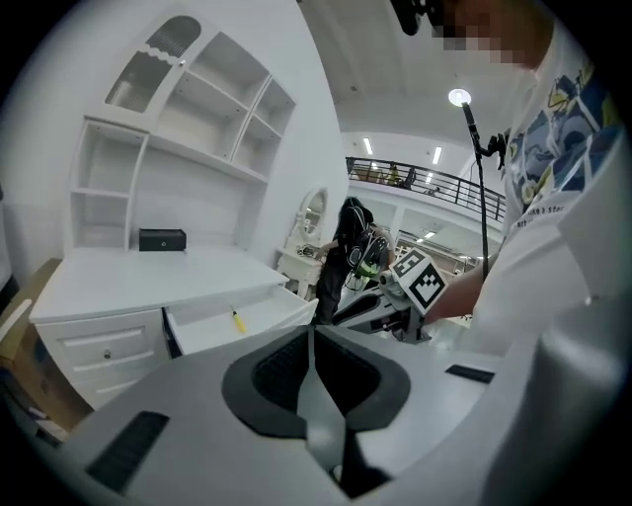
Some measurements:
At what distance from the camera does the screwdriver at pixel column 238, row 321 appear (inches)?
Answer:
roughly 19.7 in
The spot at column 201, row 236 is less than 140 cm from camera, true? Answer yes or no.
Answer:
yes
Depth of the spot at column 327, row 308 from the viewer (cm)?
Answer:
roughly 148.9 cm
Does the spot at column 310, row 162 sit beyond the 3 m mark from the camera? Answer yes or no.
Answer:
no
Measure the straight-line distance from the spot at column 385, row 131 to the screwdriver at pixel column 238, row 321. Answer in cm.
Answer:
roughly 581.5 cm
